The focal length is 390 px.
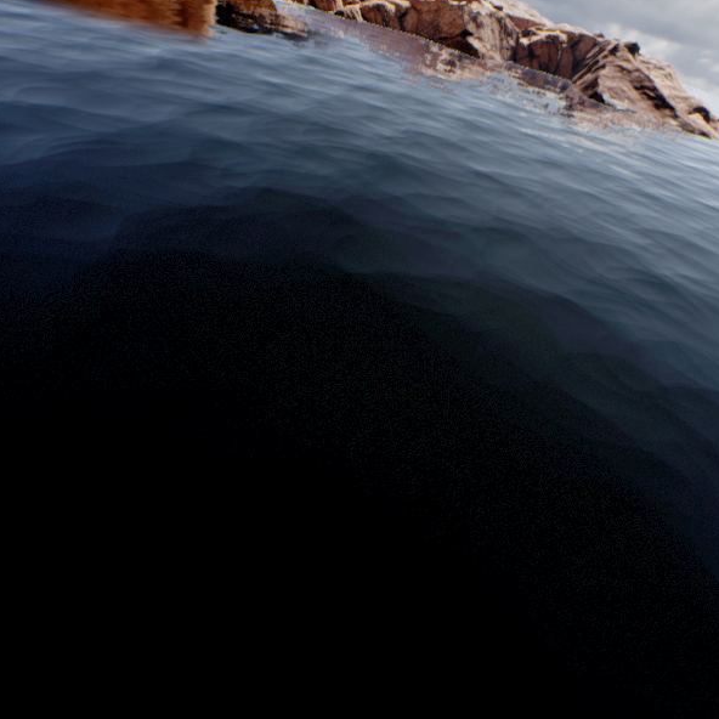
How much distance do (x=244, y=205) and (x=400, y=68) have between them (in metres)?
50.7

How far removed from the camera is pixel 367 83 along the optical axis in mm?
42574

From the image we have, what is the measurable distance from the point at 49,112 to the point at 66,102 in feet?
6.23

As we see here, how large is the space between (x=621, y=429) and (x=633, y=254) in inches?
677

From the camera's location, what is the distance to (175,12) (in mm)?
45335

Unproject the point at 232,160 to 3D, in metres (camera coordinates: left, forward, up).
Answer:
(6.84, 21.03, 10.71)

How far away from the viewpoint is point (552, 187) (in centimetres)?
3116

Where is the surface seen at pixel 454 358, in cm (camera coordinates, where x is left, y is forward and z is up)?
(-339, 1378, 3)

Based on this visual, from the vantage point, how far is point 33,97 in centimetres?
2081

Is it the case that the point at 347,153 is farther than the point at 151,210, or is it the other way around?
the point at 347,153

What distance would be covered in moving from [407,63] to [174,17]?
32.6 m

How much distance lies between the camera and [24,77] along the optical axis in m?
22.5

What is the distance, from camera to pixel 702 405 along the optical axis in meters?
15.2

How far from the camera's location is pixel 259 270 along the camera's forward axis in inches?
584

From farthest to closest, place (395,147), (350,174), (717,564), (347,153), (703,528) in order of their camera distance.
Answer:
(395,147) → (347,153) → (350,174) → (703,528) → (717,564)

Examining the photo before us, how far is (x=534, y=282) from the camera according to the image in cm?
1921

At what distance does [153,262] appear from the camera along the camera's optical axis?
13.7 metres

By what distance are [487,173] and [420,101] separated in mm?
18826

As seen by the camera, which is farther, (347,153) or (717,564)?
(347,153)

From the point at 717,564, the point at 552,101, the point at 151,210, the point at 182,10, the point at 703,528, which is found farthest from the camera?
the point at 552,101

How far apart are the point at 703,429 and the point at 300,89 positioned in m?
37.8

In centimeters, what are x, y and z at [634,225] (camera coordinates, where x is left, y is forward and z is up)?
(-2079, 2921, 1016)

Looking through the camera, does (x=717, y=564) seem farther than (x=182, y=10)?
No
